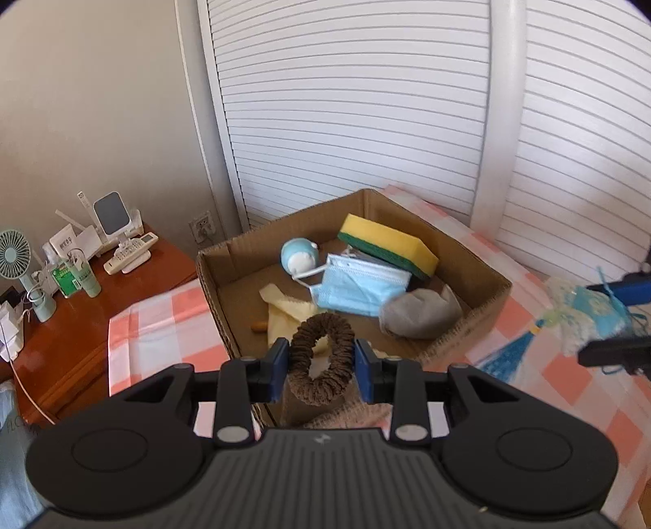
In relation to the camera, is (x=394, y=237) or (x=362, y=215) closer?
(x=394, y=237)

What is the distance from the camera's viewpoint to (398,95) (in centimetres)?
44.8

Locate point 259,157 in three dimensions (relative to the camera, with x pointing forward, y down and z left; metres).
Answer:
(0.792, -0.324, 0.174)

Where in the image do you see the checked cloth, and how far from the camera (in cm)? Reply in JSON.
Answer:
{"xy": [163, 322], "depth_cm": 35.7}

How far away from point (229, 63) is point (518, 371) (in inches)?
35.11

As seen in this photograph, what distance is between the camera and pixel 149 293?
48.6 centimetres

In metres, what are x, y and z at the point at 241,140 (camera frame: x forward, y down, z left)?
(0.803, -0.389, 0.236)

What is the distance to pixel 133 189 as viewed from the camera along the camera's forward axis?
72.3 centimetres

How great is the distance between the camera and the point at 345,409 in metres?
0.187

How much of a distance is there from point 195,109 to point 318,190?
464 mm

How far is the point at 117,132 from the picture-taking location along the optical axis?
0.610 meters

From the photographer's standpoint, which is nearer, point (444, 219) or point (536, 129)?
point (536, 129)

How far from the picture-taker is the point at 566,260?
1.208 feet

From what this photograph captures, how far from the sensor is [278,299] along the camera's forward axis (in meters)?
0.324

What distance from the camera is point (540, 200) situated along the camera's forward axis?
1.174 ft

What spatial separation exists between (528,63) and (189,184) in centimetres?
92.0

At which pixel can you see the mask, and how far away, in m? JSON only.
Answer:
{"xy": [358, 289], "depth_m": 0.307}

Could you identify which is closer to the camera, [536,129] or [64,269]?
[536,129]

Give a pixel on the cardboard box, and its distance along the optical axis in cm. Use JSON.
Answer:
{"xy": [476, 313], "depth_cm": 22.8}

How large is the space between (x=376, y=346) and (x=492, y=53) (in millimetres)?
407
